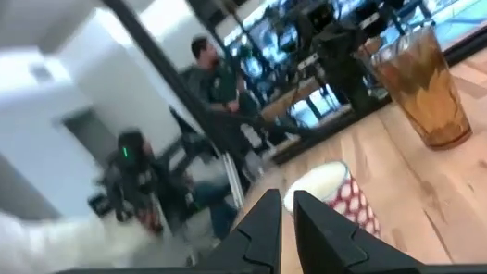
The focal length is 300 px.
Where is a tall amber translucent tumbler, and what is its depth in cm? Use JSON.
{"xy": [409, 65], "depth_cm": 37.5}
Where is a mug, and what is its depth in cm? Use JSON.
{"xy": [339, 193], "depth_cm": 30.0}
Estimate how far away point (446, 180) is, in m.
0.37
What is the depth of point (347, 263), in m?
0.06
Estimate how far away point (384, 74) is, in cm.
39.9
